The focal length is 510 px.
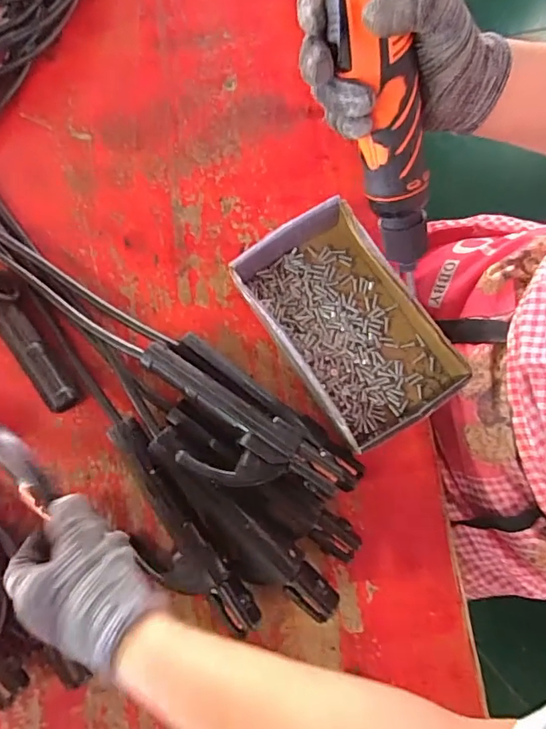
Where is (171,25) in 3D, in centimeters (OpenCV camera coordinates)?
(-10.9, -36.4, 53.4)

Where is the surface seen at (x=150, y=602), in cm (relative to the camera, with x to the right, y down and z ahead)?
(-7.1, 13.8, 30.8)

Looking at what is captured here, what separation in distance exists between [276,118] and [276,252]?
0.488 ft

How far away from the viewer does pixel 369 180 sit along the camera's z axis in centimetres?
32.2

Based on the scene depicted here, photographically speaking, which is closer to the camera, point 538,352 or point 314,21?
point 314,21

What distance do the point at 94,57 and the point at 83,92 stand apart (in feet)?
0.141

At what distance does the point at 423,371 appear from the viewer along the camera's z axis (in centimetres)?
47.7

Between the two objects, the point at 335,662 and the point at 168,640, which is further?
the point at 335,662

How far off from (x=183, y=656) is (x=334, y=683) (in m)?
0.089

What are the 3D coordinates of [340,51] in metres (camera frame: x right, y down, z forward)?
(0.036, -0.166, 0.263)

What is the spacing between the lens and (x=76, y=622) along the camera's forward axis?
0.297 m

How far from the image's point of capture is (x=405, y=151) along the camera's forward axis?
0.992 ft

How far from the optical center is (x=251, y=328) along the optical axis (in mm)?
492

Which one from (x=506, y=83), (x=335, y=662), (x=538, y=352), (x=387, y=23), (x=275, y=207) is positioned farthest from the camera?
(x=275, y=207)

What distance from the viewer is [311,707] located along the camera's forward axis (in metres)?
0.287

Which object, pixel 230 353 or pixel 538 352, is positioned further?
pixel 230 353

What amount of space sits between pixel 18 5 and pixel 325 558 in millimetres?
609

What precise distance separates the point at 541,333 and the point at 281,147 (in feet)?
1.001

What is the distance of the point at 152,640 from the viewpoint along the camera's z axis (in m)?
0.308

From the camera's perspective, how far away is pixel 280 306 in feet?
1.576

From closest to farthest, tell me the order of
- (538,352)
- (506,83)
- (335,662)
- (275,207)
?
1. (506,83)
2. (538,352)
3. (335,662)
4. (275,207)

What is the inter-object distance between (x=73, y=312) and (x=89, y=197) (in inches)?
4.98

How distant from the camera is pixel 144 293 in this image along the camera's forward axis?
50.0 centimetres
